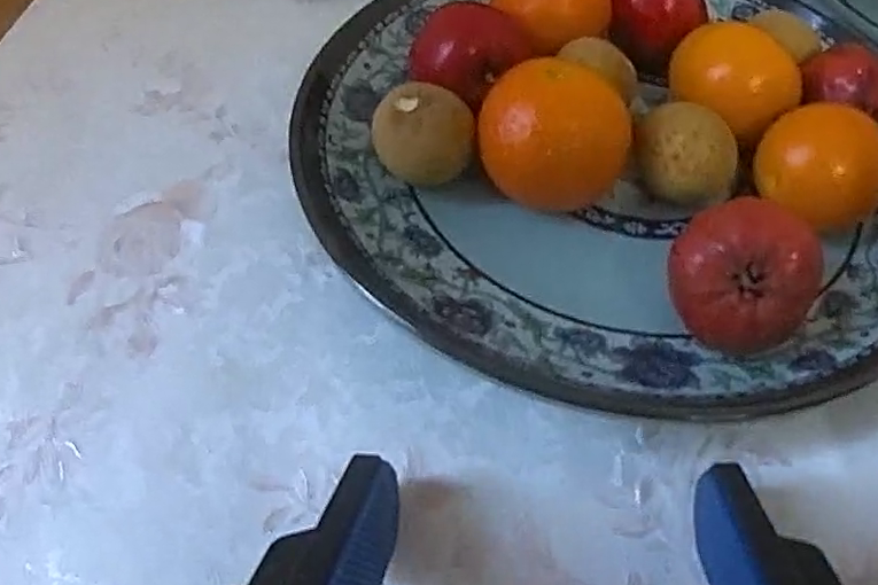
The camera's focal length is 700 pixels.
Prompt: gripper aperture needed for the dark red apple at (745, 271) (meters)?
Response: 0.029 metres

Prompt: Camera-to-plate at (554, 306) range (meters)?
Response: 0.149 metres

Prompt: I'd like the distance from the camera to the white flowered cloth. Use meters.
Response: 0.136 metres

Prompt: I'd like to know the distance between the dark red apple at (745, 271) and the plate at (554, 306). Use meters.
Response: 0.042 metres

